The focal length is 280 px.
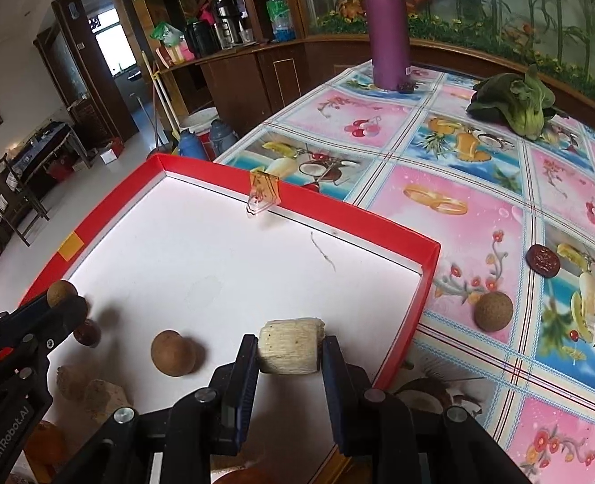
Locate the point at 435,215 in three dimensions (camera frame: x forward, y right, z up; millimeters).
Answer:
(187, 103, 22)

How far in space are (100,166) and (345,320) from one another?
11.363 ft

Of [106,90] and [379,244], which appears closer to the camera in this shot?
[379,244]

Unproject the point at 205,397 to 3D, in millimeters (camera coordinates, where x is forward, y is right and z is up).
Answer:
(71, -28, -47)

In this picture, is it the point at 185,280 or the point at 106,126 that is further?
the point at 106,126

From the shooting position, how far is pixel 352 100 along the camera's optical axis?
13.73 inches

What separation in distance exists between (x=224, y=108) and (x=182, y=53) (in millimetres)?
486

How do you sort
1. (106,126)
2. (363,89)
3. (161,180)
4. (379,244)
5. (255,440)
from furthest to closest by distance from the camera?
(106,126) > (363,89) > (161,180) > (379,244) > (255,440)

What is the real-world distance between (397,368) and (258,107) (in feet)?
4.976

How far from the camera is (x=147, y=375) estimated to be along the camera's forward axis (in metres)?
0.128

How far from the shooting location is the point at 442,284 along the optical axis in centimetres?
15.0

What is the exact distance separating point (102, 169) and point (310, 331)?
10.784 ft

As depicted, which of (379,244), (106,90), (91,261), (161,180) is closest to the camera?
(379,244)

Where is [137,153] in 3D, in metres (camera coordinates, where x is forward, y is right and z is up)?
(2.412, -1.636, 0.964)

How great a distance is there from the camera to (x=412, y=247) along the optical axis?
0.482 ft

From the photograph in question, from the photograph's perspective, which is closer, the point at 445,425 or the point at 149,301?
the point at 445,425

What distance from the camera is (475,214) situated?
181 mm

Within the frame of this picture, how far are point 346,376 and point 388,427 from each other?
0.092ft

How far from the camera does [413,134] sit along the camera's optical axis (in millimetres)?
268

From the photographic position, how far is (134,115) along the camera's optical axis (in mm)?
3091

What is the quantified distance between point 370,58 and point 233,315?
50.34 inches

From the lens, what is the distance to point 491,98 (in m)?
0.246

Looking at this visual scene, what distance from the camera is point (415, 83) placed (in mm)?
388
